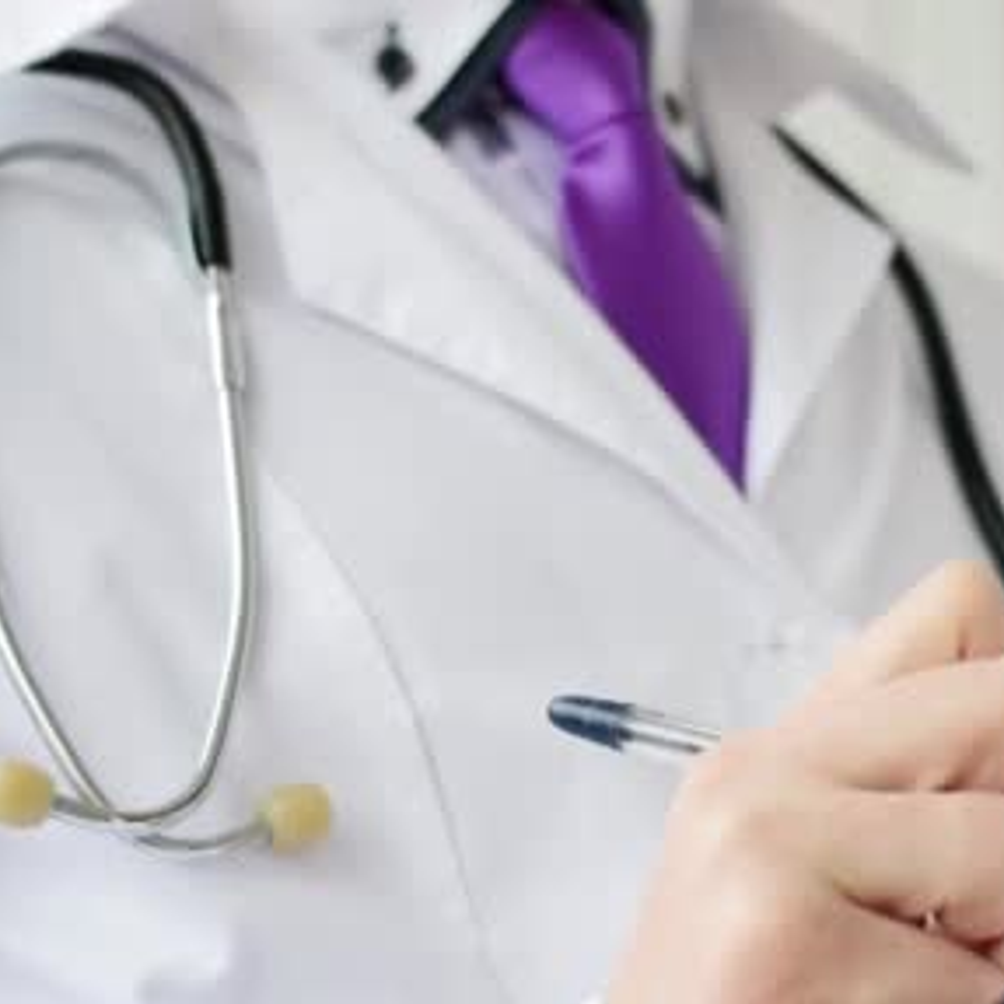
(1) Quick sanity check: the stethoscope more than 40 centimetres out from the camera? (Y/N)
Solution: Y
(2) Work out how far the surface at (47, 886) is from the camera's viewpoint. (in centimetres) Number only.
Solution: 97.4
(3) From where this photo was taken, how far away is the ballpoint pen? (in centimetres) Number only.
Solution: 91.6
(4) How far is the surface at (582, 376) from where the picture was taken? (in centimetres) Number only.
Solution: 109.0
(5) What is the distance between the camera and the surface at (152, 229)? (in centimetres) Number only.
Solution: 106.7
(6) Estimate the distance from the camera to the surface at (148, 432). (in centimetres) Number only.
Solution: 102.9
